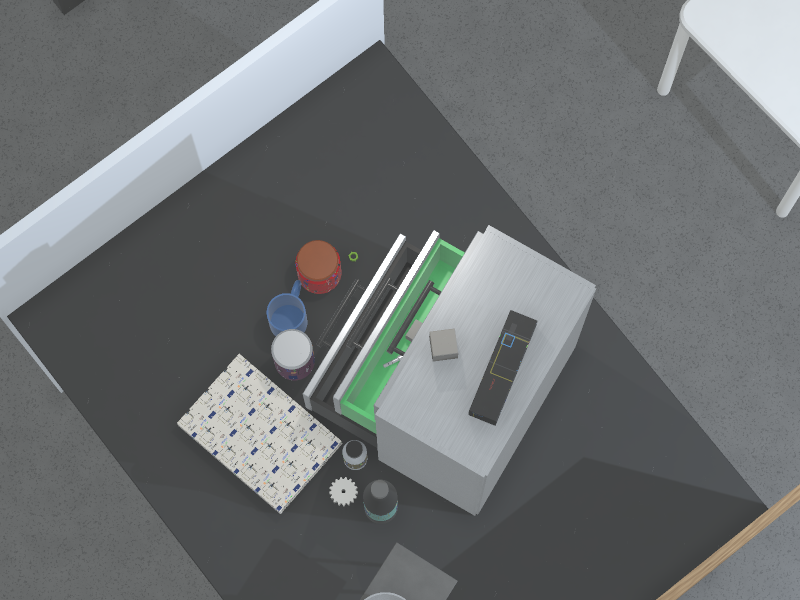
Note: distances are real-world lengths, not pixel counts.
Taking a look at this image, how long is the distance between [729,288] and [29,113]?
159.9cm

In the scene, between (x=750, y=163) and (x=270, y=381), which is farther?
(x=750, y=163)

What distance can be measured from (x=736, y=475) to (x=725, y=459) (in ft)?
0.115

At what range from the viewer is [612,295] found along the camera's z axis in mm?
4827

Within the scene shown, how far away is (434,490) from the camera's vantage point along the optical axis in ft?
13.061

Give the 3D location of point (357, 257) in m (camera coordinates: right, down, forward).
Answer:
(-0.079, -0.079, 4.096)

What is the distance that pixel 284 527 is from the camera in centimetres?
398.9

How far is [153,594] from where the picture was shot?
4.679 m

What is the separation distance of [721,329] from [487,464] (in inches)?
54.72

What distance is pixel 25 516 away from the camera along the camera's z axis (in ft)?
15.478

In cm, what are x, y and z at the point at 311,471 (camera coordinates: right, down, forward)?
(-16.0, 31.0, 398.7)

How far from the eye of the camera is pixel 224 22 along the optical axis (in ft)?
16.318

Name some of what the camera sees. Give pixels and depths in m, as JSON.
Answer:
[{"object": "can", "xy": [293, 354], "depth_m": 3.950}, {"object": "bottle", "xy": [380, 501], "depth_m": 3.813}]

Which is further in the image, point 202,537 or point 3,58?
point 3,58

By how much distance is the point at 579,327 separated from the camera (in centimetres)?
379.6

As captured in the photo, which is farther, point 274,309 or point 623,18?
point 623,18

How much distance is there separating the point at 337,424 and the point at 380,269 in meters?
0.300

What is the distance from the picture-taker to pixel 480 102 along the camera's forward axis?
492.9cm
